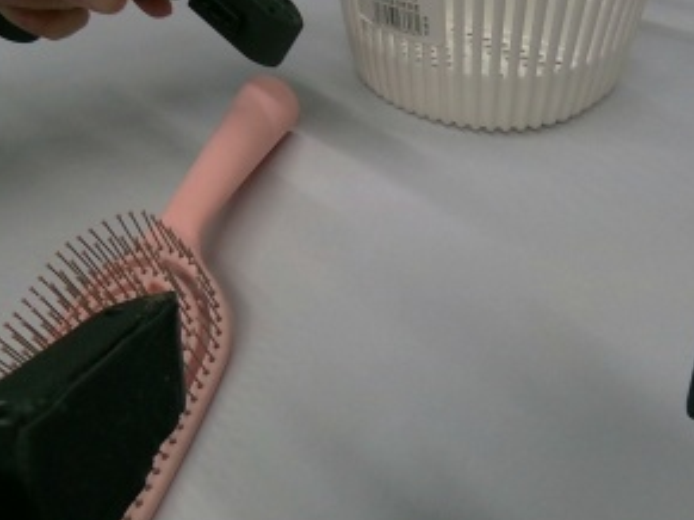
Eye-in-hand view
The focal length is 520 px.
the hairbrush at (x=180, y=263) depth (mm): 197
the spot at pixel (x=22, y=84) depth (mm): 351
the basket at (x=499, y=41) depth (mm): 208
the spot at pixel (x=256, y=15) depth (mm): 200
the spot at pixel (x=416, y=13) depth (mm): 214
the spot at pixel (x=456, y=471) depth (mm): 149
